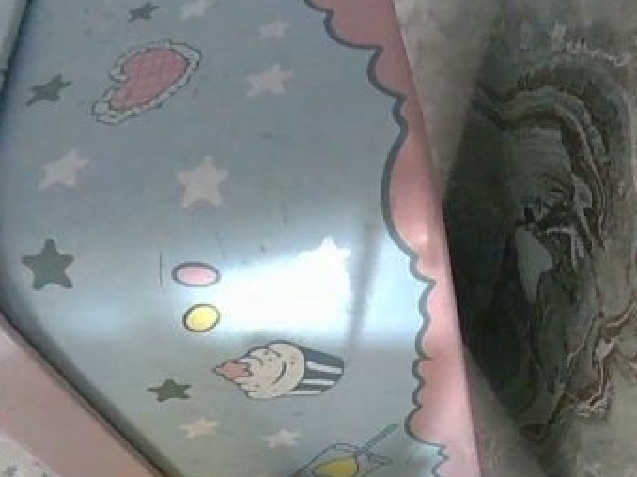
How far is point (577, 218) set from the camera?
15.0cm

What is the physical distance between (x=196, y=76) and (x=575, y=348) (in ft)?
0.344

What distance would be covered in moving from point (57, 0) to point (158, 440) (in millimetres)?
74

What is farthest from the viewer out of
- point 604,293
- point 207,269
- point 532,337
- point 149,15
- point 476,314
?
point 476,314

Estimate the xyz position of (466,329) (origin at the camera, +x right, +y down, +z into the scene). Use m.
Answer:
(0.051, 0.031, 0.248)

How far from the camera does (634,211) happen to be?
0.419 feet

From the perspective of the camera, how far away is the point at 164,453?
12.6 centimetres

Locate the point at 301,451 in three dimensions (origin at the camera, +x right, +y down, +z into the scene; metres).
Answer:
(-0.003, 0.039, 0.130)

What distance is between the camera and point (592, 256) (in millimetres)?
147

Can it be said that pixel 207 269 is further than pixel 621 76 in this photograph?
No

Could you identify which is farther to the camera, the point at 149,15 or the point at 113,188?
the point at 149,15

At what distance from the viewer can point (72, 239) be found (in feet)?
0.310

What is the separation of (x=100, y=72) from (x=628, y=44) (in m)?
0.084

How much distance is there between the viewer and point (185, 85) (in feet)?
0.343

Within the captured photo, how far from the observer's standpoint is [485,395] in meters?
0.239

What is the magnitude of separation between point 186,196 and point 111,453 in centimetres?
5.0

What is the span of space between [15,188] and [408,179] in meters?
0.050

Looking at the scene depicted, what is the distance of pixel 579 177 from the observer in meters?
0.147

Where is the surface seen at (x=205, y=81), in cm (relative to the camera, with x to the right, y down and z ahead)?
(-1.5, -2.1, 10.4)

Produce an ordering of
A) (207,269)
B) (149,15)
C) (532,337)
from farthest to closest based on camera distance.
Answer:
(532,337) → (149,15) → (207,269)

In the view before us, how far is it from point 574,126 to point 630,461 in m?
0.070

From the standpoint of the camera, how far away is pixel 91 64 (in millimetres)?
112

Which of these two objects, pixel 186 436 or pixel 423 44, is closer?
pixel 186 436
